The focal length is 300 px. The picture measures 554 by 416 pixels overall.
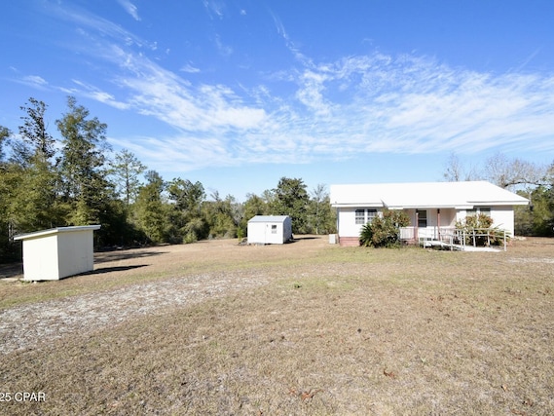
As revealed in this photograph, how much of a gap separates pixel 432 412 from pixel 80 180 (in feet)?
97.4

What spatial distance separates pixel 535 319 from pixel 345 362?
3798 millimetres

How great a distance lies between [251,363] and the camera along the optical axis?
3.84 meters

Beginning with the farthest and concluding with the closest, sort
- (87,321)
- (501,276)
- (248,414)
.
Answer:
(501,276)
(87,321)
(248,414)

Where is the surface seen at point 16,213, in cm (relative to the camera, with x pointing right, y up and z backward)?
(-1584, -37, -1881)

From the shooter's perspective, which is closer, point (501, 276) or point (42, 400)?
point (42, 400)

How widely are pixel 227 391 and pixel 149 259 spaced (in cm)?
1591

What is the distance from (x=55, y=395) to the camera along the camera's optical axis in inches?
129

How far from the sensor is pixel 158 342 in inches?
181

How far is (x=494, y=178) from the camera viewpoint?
30.1m

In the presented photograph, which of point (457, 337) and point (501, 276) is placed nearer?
point (457, 337)

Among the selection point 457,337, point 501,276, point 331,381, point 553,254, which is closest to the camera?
point 331,381

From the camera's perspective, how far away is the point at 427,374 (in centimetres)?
342

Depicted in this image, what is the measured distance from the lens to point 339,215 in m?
19.9

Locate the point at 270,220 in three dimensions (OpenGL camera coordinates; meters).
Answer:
(-0.55, -1.11, -25.86)

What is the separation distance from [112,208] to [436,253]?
26.8 metres

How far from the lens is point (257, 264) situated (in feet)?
41.7

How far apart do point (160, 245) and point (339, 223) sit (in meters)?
19.3

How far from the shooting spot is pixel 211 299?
278 inches

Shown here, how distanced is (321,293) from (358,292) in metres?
0.90

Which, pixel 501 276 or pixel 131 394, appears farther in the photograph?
pixel 501 276

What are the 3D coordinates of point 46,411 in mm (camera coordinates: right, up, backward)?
(-2225, -1968, -2977)

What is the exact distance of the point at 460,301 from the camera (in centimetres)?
623
